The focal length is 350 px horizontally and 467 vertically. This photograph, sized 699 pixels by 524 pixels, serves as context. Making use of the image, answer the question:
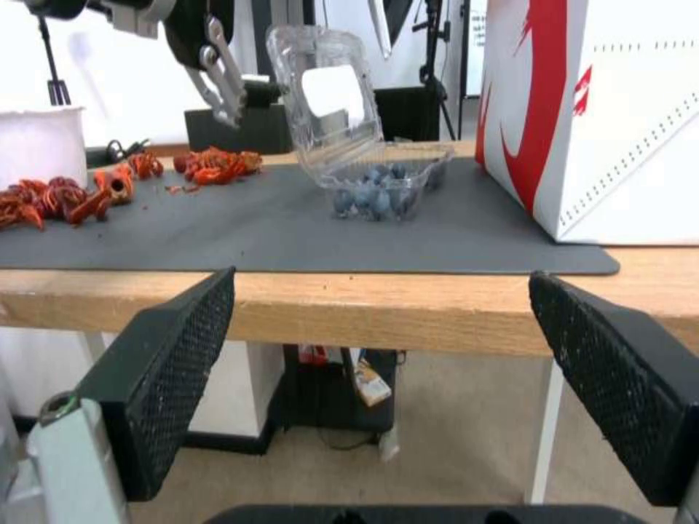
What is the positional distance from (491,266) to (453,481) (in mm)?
972

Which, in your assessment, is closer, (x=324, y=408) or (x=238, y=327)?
(x=238, y=327)

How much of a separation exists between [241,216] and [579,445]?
3.929 feet

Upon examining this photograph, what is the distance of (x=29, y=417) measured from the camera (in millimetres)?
1229

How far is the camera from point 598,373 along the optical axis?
0.277 feet

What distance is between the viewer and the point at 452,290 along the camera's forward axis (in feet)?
0.668

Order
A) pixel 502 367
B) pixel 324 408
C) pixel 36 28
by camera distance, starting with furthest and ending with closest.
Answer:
pixel 502 367 > pixel 324 408 > pixel 36 28

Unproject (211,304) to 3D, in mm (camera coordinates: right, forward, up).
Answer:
(-41, 102, -9)

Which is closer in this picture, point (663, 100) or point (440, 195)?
point (663, 100)

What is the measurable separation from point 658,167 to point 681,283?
0.064 m

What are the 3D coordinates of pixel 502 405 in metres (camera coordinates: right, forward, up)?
(0.548, 1.284, -0.384)

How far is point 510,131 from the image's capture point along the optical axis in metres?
0.326

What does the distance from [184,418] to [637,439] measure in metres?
0.102

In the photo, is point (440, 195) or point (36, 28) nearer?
point (440, 195)

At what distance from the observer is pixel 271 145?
0.754 metres

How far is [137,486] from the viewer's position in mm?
72

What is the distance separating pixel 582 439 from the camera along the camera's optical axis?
1115mm

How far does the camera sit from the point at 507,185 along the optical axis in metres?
0.353

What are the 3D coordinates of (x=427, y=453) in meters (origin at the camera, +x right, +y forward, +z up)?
(0.243, 1.126, -0.452)

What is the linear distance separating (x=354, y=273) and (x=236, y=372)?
37.90 inches

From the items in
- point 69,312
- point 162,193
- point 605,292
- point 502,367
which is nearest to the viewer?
point 605,292

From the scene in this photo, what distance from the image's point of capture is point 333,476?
42.17 inches

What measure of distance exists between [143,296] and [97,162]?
2.263 feet
